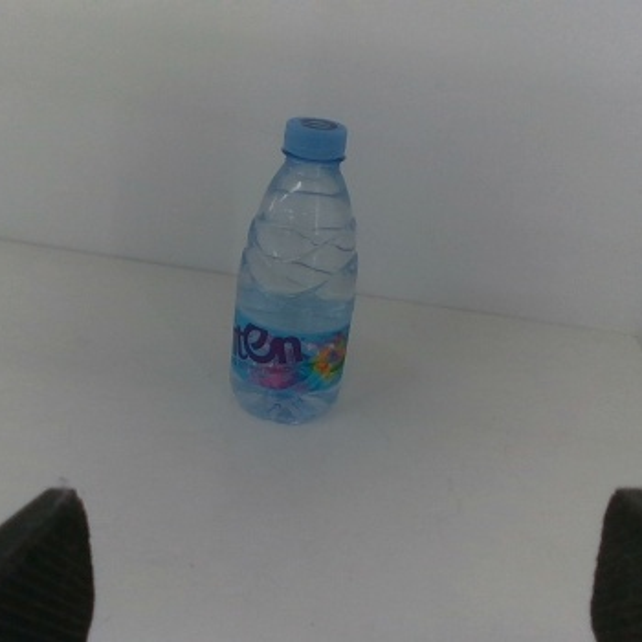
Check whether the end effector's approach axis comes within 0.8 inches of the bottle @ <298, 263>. nope
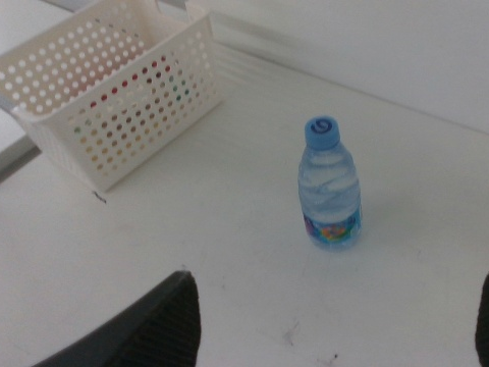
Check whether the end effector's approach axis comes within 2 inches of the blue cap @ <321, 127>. yep
